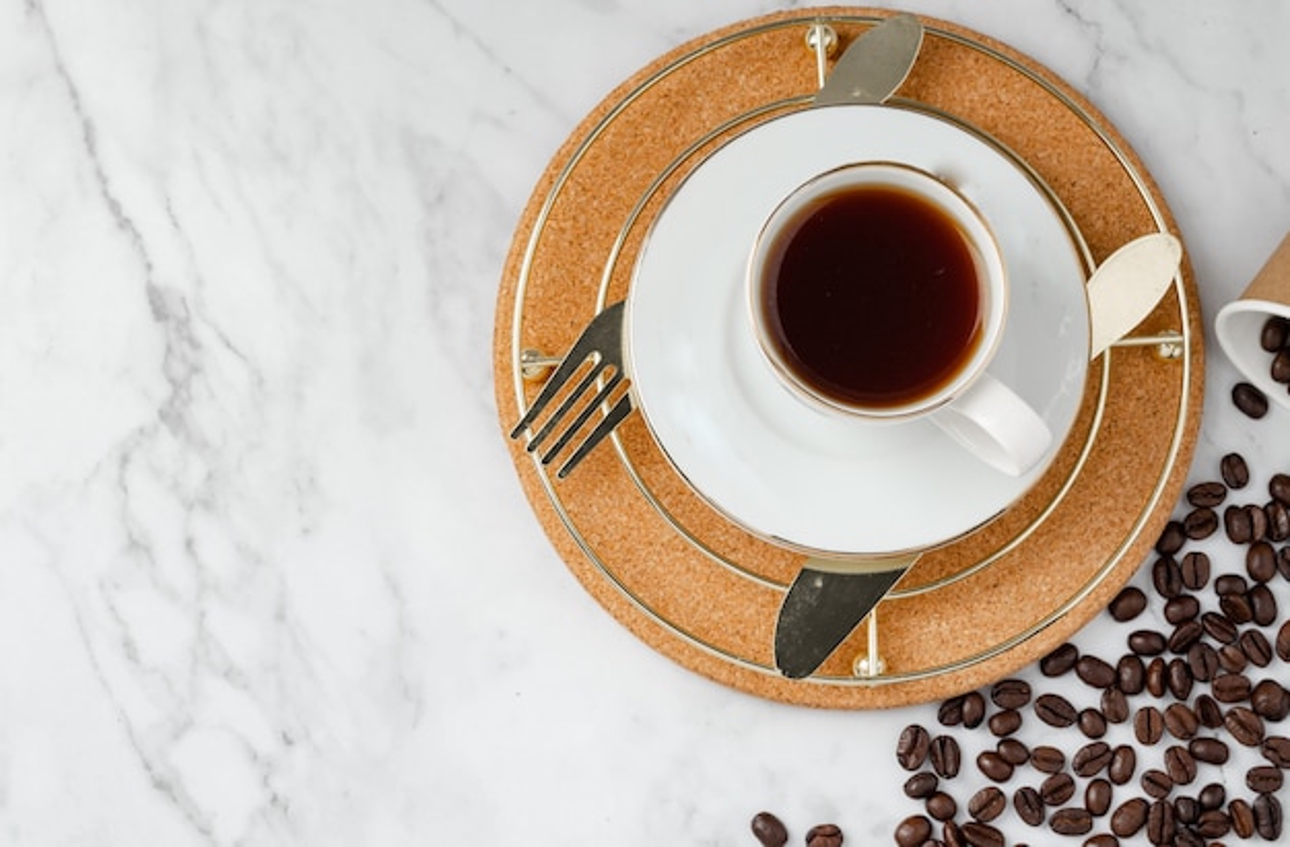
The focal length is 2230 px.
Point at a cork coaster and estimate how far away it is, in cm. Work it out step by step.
Pixel: (749, 576)
Endpoints: (563, 149), (1107, 600)
Size in the image = sqrt((1107 - 563)^2 + (600 - 149)^2) = 707 px
Real size ≈ 23.0 cm
Depth = focal length * real size / size in the image = 2230 * 23.0 / 707 = 72.5 cm
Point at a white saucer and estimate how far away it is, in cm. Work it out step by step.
Pixel: (792, 435)
Endpoints: (643, 415), (1076, 254)
Size in the image = sqrt((1076 - 643)^2 + (415 - 254)^2) = 462 px
Real size ≈ 13.9 cm
Depth = focal length * real size / size in the image = 2230 * 13.9 / 462 = 67.1 cm
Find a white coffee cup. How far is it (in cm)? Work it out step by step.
Pixel: (891, 308)
Endpoints: (788, 196), (1031, 464)
Size in the image = sqrt((1031 - 788)^2 + (464 - 196)^2) = 362 px
Real size ≈ 10.6 cm
Depth = focal length * real size / size in the image = 2230 * 10.6 / 362 = 65.3 cm
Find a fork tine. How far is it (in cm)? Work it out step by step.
Pixel: (584, 417)
Endpoints: (542, 462), (621, 371)
Size in the image = sqrt((621 - 542)^2 + (462 - 371)^2) = 121 px
Real size ≈ 3.8 cm
Depth = focal length * real size / size in the image = 2230 * 3.8 / 121 = 70.0 cm
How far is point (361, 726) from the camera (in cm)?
76.6
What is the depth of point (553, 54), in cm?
77.1
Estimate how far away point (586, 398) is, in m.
0.72
